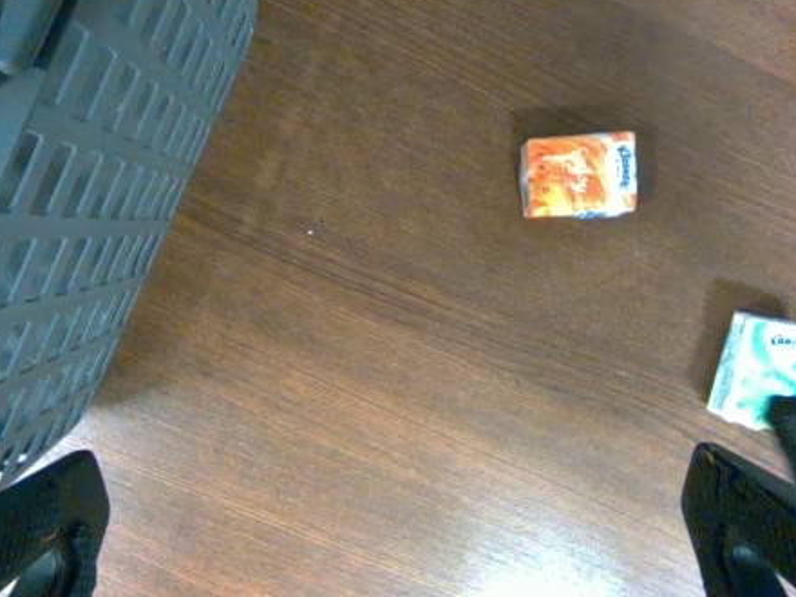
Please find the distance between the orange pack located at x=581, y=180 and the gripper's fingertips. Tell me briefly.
That's about 33.9cm.

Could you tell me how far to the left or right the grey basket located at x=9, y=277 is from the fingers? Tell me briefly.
14.1cm left or so.

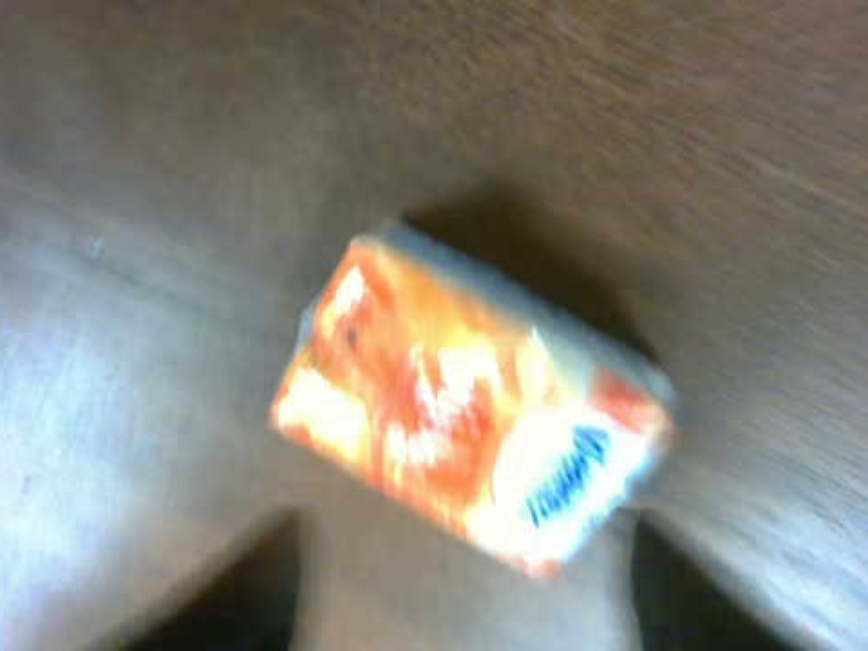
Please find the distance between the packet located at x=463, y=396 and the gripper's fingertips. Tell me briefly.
That's about 3.1cm.

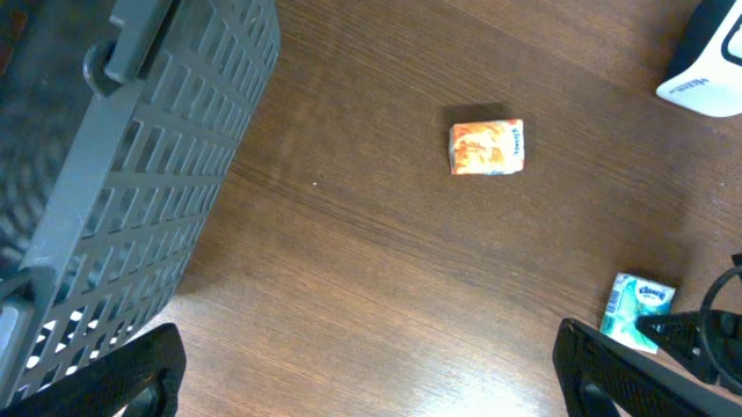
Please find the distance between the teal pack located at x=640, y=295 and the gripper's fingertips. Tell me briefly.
That's about 43.8cm.

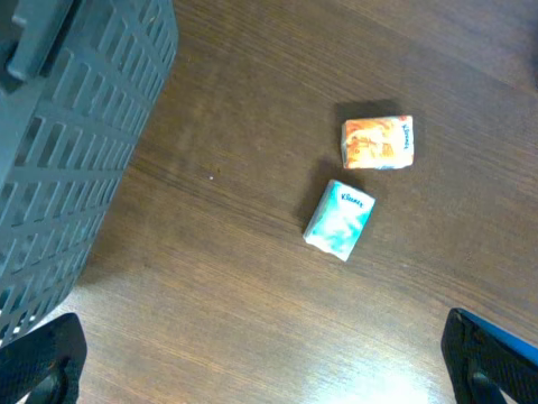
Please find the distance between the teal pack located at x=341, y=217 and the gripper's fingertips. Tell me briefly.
That's about 30.8cm.

